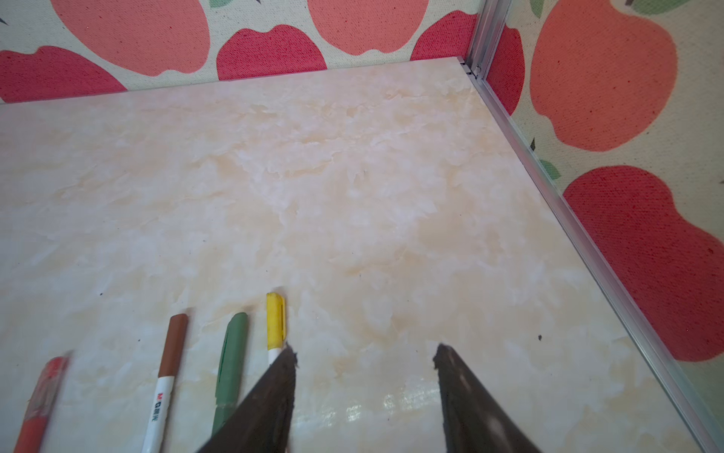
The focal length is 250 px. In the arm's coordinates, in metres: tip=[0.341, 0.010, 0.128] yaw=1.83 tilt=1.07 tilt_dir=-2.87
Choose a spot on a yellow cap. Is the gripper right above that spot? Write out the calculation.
Yellow cap: at (275, 301)
Where the gripper would land: (367, 381)
Gap right in the image ~ -0.076 m
Gap up in the image ~ 0.053 m
Image right, in the arm's axes = (cos(yaw), sin(yaw)) = (cos(1.83), sin(1.83)) = (-0.256, 0.967)
Image up, in the arm's axes = (-sin(yaw), cos(yaw)) = (-0.967, -0.256)
Move = gap right * image right + gap up * image up = -0.076 * (-0.256, 0.967) + 0.053 * (-0.967, -0.256) = (-0.032, -0.087) m
Goal = tip + move = (0.341, 0.010) + (-0.032, -0.087) = (0.309, -0.077) m
Distance to move = sqrt((-0.032)**2 + (-0.087)**2) = 0.093 m
Lined up (within 0.02 m)? 0.093 >= 0.02, so no
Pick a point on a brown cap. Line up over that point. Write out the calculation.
Brown cap: at (179, 321)
Where the gripper would land: (367, 381)
Gap right in the image ~ -0.152 m
Gap up in the image ~ 0.039 m
Image right, in the arm's axes = (cos(yaw), sin(yaw)) = (cos(1.83), sin(1.83)) = (-0.256, 0.967)
Image up, in the arm's axes = (-sin(yaw), cos(yaw)) = (-0.967, -0.256)
Move = gap right * image right + gap up * image up = -0.152 * (-0.256, 0.967) + 0.039 * (-0.967, -0.256) = (0.001, -0.157) m
Goal = tip + move = (0.341, 0.010) + (0.001, -0.157) = (0.342, -0.147) m
Distance to move = sqrt(0.001**2 + (-0.157)**2) = 0.157 m
Already lined up (within 0.02 m)? 0.157 >= 0.02, so no
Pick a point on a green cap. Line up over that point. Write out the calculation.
Green cap: at (237, 329)
Where the gripper would land: (367, 381)
Gap right in the image ~ -0.102 m
Gap up in the image ~ 0.033 m
Image right, in the arm's axes = (cos(yaw), sin(yaw)) = (cos(1.83), sin(1.83)) = (-0.256, 0.967)
Image up, in the arm's axes = (-sin(yaw), cos(yaw)) = (-0.967, -0.256)
Move = gap right * image right + gap up * image up = -0.102 * (-0.256, 0.967) + 0.033 * (-0.967, -0.256) = (-0.006, -0.107) m
Goal = tip + move = (0.341, 0.010) + (-0.006, -0.107) = (0.335, -0.097) m
Distance to move = sqrt((-0.006)**2 + (-0.107)**2) = 0.107 m
Already lined up (within 0.02 m)? 0.107 >= 0.02, so no
